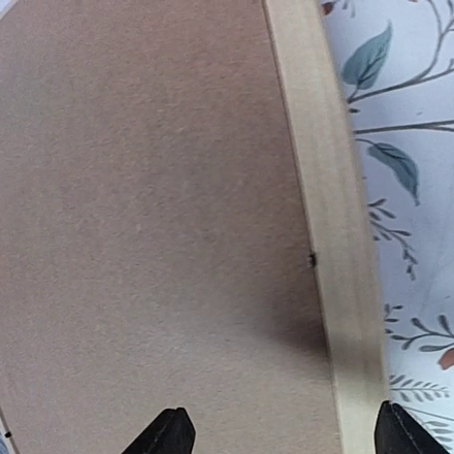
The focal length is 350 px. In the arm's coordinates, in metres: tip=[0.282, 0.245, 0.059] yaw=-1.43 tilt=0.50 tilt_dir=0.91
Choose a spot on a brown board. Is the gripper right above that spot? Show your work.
Brown board: at (133, 237)
Spot straight below the gripper: (315, 373)
Gap right in the image ≈ -0.083 m
Gap up in the image ≈ 0.052 m
Image right, in the arm's axes = (cos(yaw), sin(yaw)) = (cos(-1.43), sin(-1.43)) = (0.140, -0.990)
Image up, in the arm's axes = (-sin(yaw), cos(yaw)) = (0.990, 0.140)
Move = gap right * image right + gap up * image up = -0.083 * (0.140, -0.990) + 0.052 * (0.990, 0.140) = (0.040, 0.089) m
Goal = tip + move = (0.282, 0.245) + (0.040, 0.089) = (0.322, 0.334) m
Distance to move = sqrt(0.040^2 + 0.089^2) = 0.098 m
Lined up (within 0.02 m)? 0.098 >= 0.02, so no
